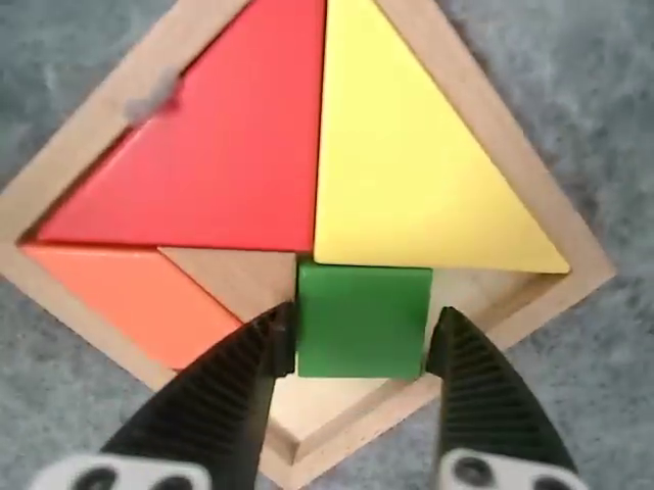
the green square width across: 0.03 m.
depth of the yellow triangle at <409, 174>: 0.11 m.
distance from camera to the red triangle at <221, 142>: 0.11 m.
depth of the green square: 0.13 m.
